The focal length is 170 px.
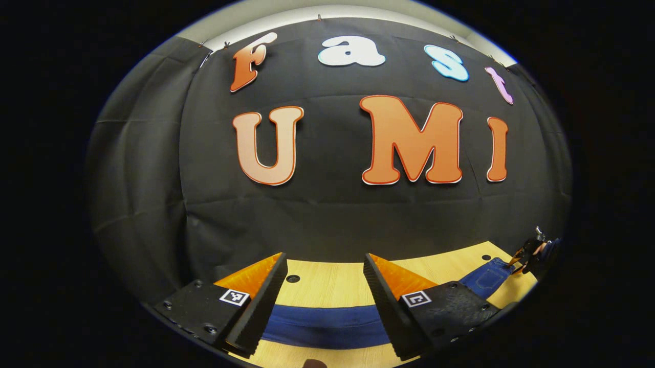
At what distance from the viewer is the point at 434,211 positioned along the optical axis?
1.593 feet

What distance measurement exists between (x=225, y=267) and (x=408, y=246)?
815mm

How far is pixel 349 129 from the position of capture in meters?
0.449

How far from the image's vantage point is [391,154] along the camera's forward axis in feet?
1.456

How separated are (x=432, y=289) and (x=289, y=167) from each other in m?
0.498

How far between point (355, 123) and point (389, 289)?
463 mm

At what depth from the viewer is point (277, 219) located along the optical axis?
1.884ft

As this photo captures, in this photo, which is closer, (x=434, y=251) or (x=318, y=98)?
(x=318, y=98)

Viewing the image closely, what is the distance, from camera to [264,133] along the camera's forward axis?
476 millimetres

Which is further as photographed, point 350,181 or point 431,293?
point 350,181

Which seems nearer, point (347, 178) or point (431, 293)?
point (431, 293)

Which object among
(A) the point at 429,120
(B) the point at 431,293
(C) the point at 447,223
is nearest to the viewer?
(B) the point at 431,293

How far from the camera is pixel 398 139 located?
0.424 meters

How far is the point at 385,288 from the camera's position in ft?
0.268

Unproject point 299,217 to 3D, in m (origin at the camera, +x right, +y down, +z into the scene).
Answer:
(-0.099, 0.125, 0.567)

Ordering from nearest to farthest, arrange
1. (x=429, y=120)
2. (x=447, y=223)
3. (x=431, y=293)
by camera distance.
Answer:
(x=431, y=293) → (x=429, y=120) → (x=447, y=223)

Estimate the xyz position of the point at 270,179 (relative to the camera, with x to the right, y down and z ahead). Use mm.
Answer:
(-186, -30, 519)

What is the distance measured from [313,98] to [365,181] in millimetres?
335

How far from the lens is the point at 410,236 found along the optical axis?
540 mm

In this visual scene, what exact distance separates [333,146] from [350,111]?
0.439ft

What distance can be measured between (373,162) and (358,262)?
18.57 inches

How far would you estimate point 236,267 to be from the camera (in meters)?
0.594

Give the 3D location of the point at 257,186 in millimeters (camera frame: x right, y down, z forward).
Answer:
(-242, -1, 531)
